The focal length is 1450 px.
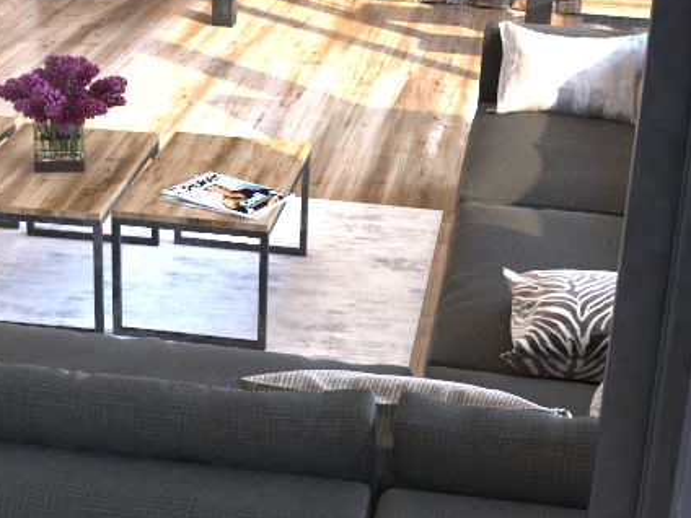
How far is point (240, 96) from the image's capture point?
5.76 meters

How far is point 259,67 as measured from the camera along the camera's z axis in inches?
243

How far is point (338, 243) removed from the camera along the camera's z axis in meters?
4.39

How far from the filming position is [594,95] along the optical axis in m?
4.39

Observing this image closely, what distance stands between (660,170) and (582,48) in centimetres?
388

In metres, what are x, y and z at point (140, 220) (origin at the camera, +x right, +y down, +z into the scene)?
(-0.51, -0.10, 3.61)

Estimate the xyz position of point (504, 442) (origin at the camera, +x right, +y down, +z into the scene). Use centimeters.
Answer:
(22, 26, 202)

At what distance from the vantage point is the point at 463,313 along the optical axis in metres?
3.13

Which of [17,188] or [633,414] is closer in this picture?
[633,414]

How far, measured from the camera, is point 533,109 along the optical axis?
4447 millimetres

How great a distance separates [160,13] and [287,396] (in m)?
5.13

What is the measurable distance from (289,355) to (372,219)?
1.72m

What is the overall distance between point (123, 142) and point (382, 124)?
5.33 feet

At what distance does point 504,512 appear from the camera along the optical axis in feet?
6.61

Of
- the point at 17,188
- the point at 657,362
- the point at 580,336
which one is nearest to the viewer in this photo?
the point at 657,362

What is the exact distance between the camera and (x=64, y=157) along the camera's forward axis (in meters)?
3.83

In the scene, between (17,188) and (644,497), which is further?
(17,188)

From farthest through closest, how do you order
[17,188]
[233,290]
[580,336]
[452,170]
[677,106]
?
[452,170]
[233,290]
[17,188]
[580,336]
[677,106]

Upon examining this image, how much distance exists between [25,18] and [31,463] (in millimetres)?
4989

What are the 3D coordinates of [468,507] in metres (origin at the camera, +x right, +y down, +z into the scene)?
(0.17, 0.35, 2.02)

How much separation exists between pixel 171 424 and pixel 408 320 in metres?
1.89

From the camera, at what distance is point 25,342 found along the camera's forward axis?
2.88 meters

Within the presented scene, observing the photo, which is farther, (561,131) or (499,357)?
(561,131)
